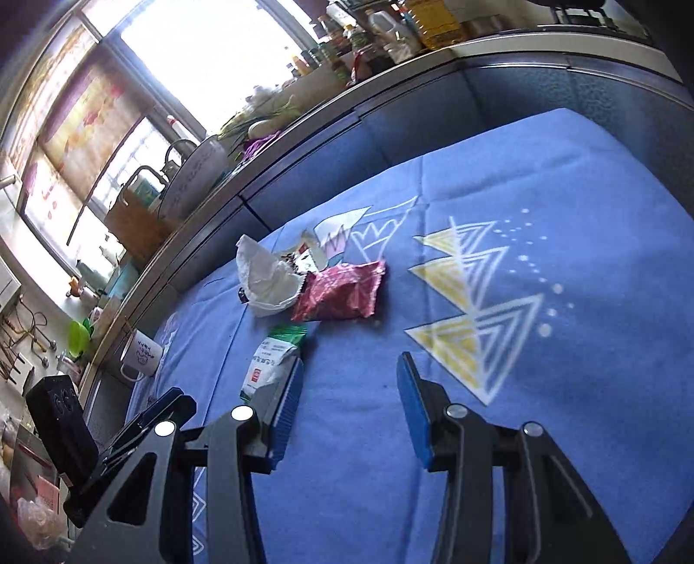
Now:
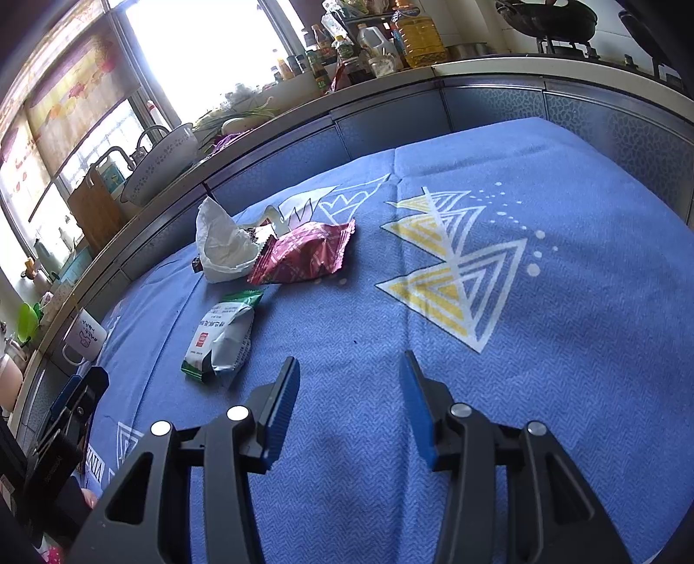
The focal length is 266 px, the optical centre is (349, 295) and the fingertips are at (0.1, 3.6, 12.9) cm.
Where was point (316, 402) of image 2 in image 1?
[352, 436]
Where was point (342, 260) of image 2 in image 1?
[374, 305]
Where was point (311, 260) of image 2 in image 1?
[347, 303]
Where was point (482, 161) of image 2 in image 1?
[509, 178]
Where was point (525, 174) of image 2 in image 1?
[552, 197]
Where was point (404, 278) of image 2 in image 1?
[429, 326]
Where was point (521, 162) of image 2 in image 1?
[548, 181]
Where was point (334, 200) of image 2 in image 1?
[365, 229]
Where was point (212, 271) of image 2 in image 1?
[257, 308]
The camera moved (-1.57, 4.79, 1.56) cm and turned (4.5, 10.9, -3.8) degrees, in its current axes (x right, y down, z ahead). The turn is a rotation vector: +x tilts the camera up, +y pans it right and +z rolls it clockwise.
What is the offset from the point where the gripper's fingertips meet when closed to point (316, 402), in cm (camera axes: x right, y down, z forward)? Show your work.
Match in image 1: (352, 436)
Lens distortion: too large to triangulate
Estimated depth ~ 13.2 cm
Right of the camera ~ -1.7 cm
Down from the camera ~ 5.6 cm
Offset = (right, down, depth) - fingertips = (-1.7, 5.6, 13.2) - (0.1, 3.6, 12.9) = (-1.8, 2.0, 0.3) cm
Between the fingers? no
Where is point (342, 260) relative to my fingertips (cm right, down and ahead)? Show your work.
Match in image 1: (374, 305)
Lens distortion: small
With the camera's turn undone = (374, 305) rotated by (-4.5, -10.9, 3.8) degrees = (322, 326)
Parallax in y = 326 - 260 = 66 px
Pixels from centre = 326 - 295 = 31 px
Depth = (focal length * move down - pixels from centre * move ahead) / parallax = (266 * 4.79 - 31 * 1.56) / 66 = (1274.14 - 48.36) / 66 = 1225.78 / 66 = 18.6 cm
Right of the camera = (x - centre x) * depth / focal length = (342 - 349) * 18.6 / 266 = -0.5 cm
Down from the camera = (y - centre y) * depth / focal length = (260 - 295) * 18.6 / 266 = -2.4 cm
Offset = (right, down, depth) - fingertips = (-0.5, -2.4, 18.6) - (0.1, 3.6, 12.9) = (-0.6, -6.0, 5.7) cm
Between the fingers? no
